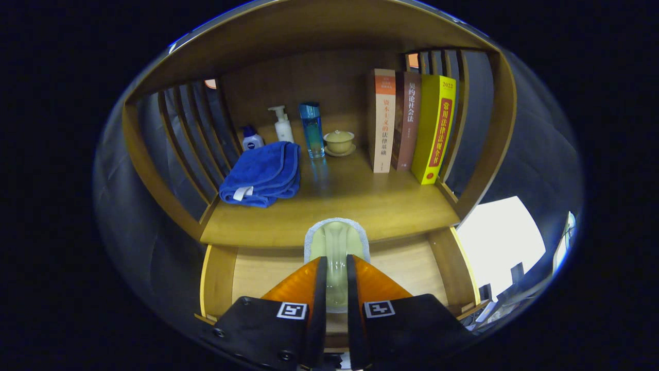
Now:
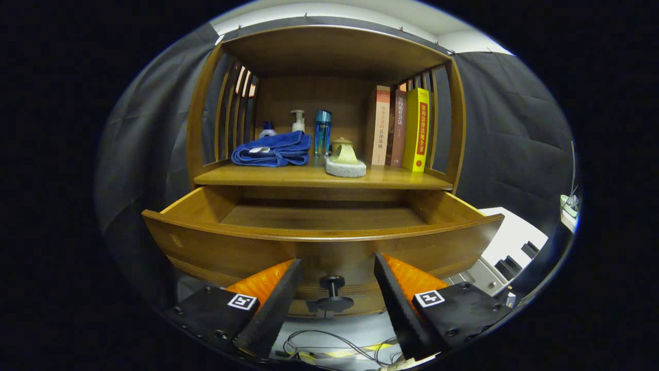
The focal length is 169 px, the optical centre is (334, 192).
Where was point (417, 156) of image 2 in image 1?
[429, 169]
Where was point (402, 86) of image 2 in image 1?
[412, 58]
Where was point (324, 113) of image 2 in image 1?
[309, 108]
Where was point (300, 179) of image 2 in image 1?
[291, 244]
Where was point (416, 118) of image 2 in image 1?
[433, 120]
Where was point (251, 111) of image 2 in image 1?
[223, 117]
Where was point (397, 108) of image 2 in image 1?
[407, 100]
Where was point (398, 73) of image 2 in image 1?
[405, 43]
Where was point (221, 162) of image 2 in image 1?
[213, 204]
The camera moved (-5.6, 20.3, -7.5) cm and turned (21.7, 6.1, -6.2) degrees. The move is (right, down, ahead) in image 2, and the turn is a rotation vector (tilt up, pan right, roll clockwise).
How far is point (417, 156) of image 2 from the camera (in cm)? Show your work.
Same point in image 1: (429, 169)
Lens distortion: too large to triangulate
Estimated depth ≈ 41.0 cm
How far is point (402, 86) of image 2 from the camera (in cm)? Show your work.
Same point in image 1: (412, 58)
Lens distortion: too large to triangulate
Estimated depth ≈ 50.9 cm
